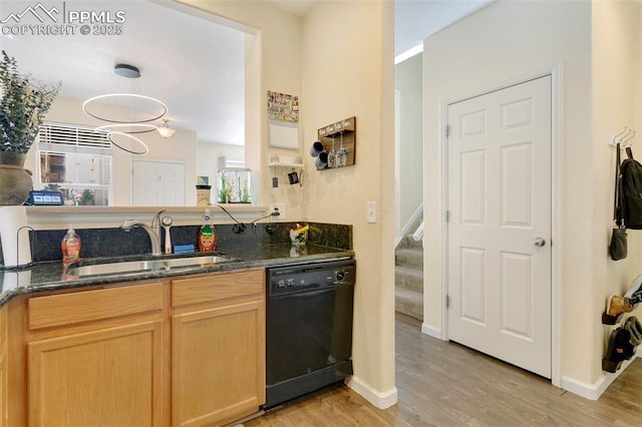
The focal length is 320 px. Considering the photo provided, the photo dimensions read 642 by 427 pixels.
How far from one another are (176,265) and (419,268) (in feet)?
9.81

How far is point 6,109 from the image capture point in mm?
1489

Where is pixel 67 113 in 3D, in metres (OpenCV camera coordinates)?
(-3.86, -1.52, 4.94)

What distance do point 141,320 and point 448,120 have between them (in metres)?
2.73

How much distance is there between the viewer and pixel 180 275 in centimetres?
157

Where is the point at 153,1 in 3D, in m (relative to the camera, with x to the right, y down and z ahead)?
(-1.06, -1.34, 2.05)

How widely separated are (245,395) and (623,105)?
3.23 m

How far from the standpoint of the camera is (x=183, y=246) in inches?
83.0

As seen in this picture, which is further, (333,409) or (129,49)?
(129,49)

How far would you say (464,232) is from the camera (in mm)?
2770

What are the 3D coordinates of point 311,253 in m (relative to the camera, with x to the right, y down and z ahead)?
(-0.06, 0.25, 2.07)

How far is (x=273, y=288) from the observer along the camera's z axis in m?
1.81

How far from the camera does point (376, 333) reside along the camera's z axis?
78.0 inches

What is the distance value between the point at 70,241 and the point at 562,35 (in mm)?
3265

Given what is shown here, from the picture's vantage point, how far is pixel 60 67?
368cm

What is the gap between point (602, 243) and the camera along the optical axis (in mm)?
2125

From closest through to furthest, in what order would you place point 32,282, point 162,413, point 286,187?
point 32,282, point 162,413, point 286,187

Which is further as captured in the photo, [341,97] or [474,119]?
[474,119]

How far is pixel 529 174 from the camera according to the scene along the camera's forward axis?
2.34m

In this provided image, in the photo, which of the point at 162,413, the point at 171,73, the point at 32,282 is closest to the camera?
the point at 32,282

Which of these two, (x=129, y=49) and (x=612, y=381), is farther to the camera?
(x=129, y=49)

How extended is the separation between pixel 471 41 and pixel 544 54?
2.09 feet

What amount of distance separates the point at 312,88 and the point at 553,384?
2693 millimetres
